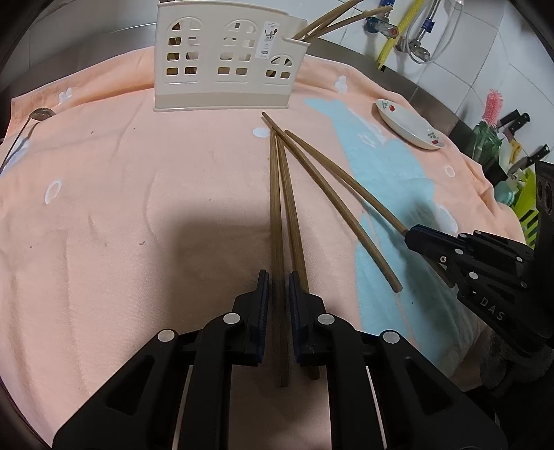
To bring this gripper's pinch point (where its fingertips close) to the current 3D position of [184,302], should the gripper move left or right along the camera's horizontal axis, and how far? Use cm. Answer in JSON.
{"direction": "left", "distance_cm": 5.3}

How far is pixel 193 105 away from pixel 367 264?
0.26 metres

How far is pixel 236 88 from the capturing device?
8.75 inches

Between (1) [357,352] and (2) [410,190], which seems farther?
(2) [410,190]

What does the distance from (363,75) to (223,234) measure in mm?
469

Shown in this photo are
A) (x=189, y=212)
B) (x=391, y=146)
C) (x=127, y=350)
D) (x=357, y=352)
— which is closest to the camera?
(x=357, y=352)

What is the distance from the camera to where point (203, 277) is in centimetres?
11.7

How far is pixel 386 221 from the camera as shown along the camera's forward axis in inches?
7.47

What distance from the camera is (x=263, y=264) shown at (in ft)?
0.43

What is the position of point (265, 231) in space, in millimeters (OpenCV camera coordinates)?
(-10, 5, 147)

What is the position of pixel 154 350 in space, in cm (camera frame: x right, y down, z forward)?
(-4.3, 4.3, 5.4)

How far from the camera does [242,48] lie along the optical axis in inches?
7.01

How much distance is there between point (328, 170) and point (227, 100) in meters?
0.15

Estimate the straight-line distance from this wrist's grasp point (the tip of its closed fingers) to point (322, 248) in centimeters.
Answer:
4.1

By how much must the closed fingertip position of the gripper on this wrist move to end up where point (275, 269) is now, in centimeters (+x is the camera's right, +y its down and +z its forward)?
(-0.2, -0.6, 0.0)

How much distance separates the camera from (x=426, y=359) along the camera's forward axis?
0.05 meters

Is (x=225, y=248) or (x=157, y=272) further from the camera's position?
(x=225, y=248)

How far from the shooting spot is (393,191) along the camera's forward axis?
22.3 cm

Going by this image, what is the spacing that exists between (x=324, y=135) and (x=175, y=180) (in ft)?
0.63

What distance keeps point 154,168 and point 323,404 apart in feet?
0.69

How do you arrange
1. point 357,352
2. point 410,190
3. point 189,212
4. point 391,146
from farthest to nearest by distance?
point 391,146, point 410,190, point 189,212, point 357,352

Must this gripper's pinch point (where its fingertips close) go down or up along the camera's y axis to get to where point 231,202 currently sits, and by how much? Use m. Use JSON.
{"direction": "up", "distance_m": 0.050}

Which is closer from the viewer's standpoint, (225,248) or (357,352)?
(357,352)

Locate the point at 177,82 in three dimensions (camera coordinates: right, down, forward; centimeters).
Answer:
(-11.8, -16.4, 18.8)

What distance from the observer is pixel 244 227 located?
14.5cm

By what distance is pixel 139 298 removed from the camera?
0.318 feet

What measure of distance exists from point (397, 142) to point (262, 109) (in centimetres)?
25.3
